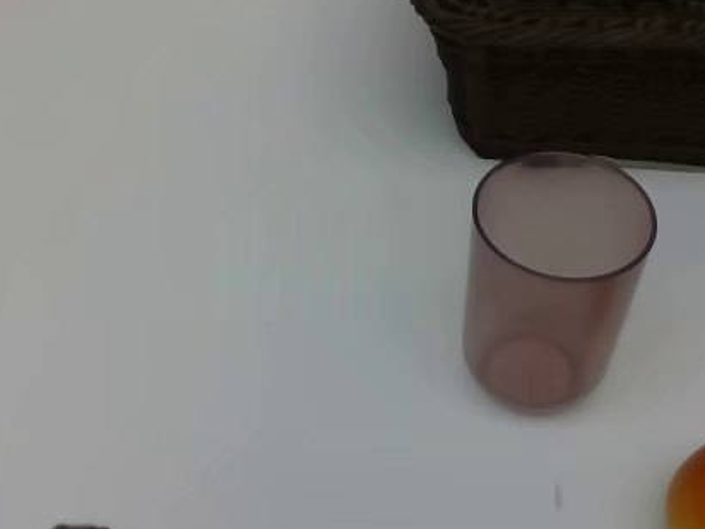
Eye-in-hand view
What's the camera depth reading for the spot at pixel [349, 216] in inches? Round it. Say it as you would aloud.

twenty-one inches

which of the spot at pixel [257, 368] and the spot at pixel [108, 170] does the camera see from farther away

the spot at pixel [108, 170]

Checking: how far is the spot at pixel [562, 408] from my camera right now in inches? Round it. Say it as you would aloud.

eighteen inches

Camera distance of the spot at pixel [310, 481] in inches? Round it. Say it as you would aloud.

seventeen inches

